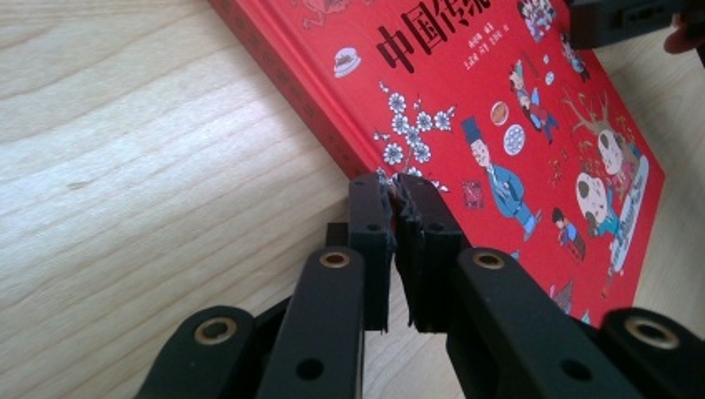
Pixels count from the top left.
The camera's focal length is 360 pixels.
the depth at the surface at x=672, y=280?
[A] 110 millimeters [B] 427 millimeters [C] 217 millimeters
C
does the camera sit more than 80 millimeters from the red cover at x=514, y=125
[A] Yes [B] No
A
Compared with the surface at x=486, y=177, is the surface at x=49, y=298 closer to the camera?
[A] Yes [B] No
A
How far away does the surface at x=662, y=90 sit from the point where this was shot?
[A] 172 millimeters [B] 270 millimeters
B
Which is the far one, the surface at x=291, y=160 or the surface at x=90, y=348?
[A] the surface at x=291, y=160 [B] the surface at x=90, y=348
A
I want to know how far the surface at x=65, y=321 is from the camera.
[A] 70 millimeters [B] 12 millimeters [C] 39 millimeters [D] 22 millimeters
A
